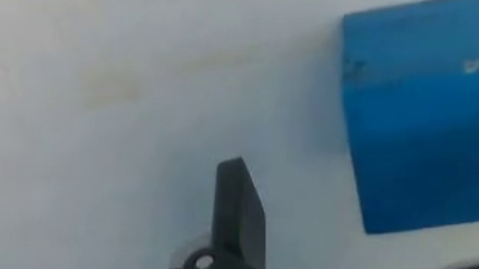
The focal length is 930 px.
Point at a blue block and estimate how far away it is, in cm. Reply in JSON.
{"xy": [436, 71], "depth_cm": 24.2}
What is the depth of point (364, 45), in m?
0.263
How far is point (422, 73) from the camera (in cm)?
24.3
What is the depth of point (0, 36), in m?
0.293
